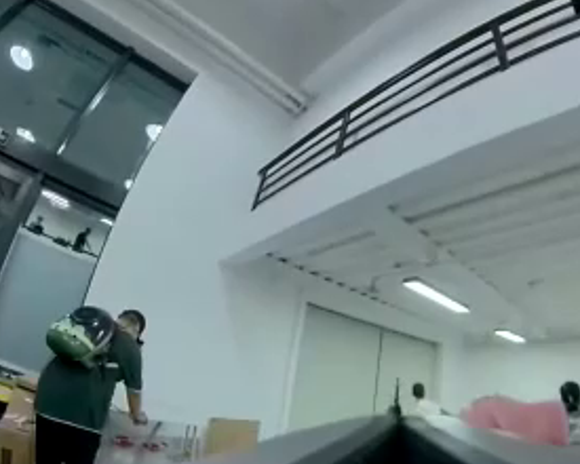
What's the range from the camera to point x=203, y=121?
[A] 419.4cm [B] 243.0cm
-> A
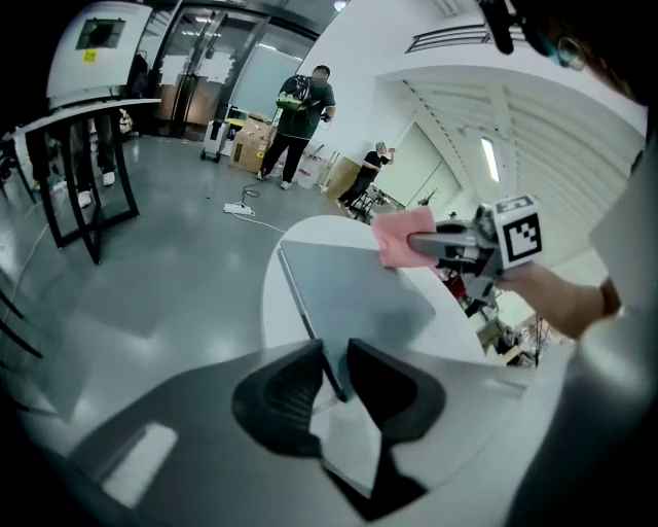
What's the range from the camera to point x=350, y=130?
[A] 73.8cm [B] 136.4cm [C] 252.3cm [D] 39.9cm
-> C
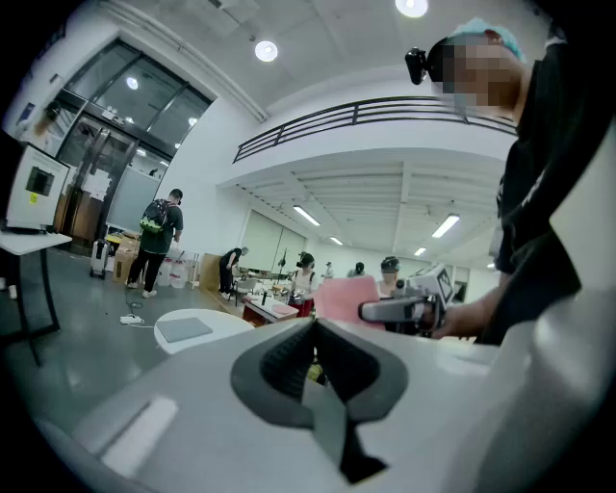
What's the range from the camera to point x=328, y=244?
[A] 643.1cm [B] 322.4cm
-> A
